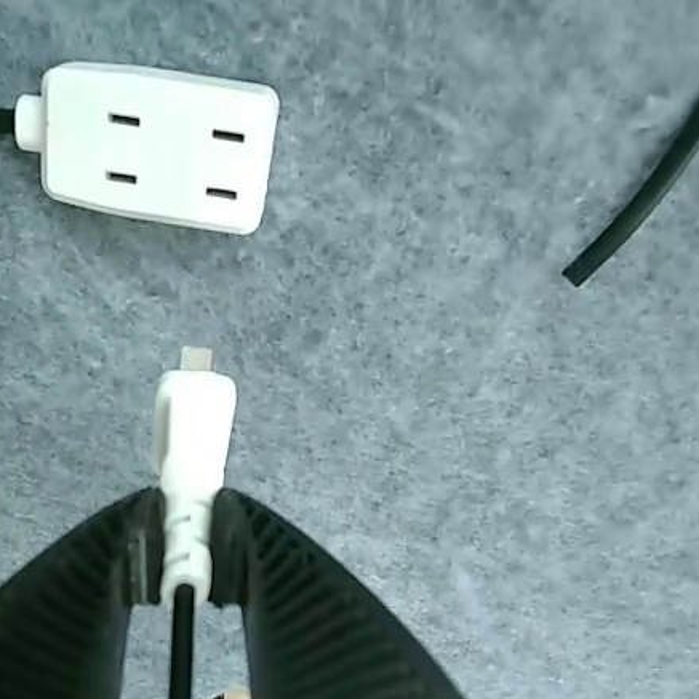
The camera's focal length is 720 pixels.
Question: Could you tell me whether the socket would fit into a gap 0.08 m wide?
Answer: yes

Question: Give an estimate of the overall length of the socket. (Unit: metres) Leave out the unit.
Answer: 0.061

Question: For my depth test, please say which of the plug and the socket is the farther object.
Answer: socket

Question: Length of the straight line joining the plug located at column 191, row 423 and the socket located at column 157, row 147? (Unit: metres) Leave out the unit.
Answer: 0.069

